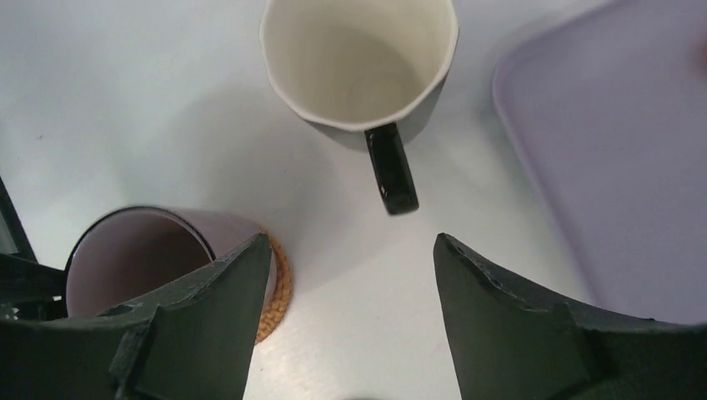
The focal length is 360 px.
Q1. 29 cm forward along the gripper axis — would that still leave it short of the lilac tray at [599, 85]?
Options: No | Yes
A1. No

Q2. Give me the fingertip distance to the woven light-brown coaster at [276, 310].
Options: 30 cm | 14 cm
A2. 14 cm

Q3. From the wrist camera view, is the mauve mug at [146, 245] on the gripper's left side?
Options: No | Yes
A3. Yes

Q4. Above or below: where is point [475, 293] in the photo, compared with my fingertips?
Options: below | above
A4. below

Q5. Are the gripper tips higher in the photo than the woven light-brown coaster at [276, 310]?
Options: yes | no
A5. yes

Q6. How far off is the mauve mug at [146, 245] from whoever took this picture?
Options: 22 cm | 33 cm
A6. 22 cm

